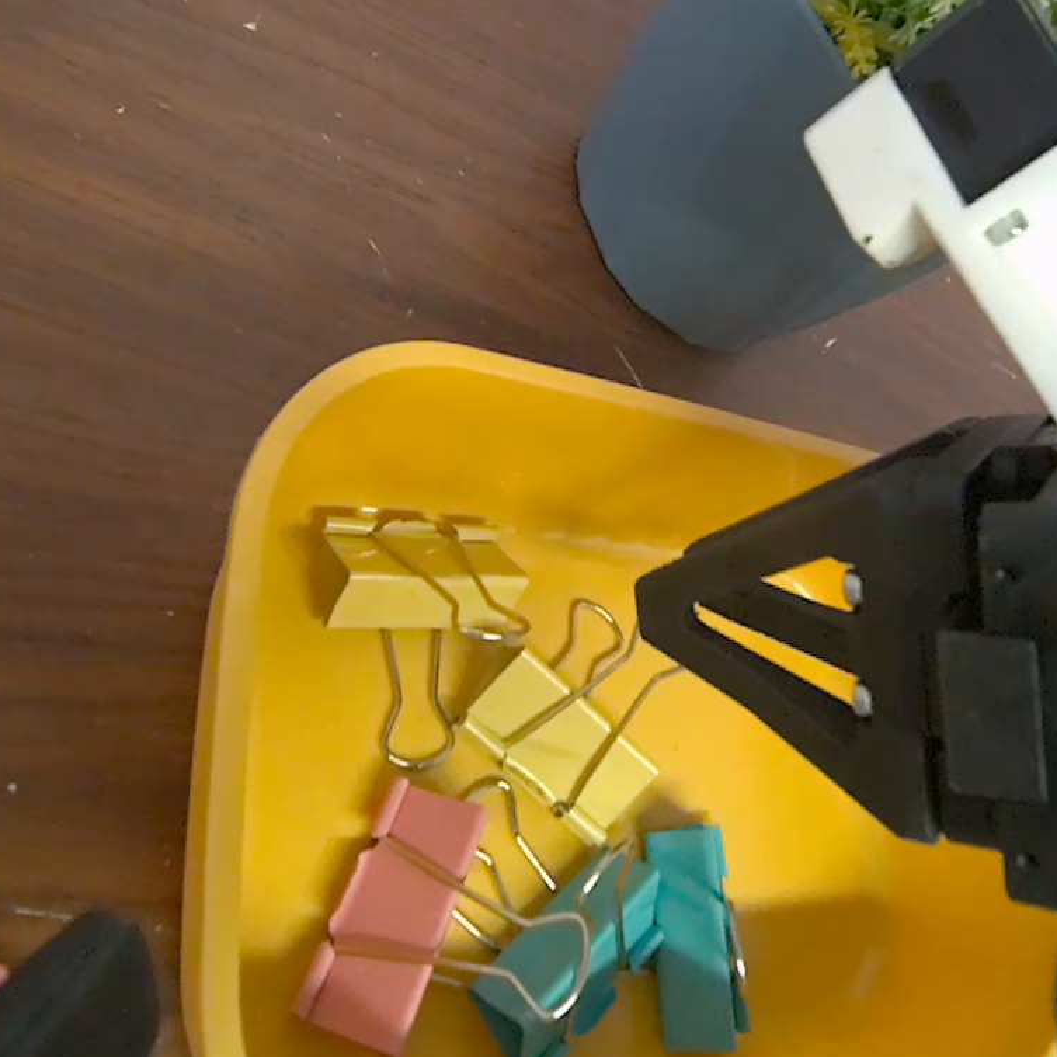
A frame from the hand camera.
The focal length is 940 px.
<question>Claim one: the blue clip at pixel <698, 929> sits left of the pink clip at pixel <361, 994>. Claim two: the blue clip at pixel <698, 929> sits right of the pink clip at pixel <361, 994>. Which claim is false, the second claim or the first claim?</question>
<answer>The first claim.</answer>
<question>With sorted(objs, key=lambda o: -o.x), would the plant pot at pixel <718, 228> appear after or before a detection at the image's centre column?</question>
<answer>Before.</answer>
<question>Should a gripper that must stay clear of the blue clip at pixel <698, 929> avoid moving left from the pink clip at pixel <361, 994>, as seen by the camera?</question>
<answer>No.</answer>
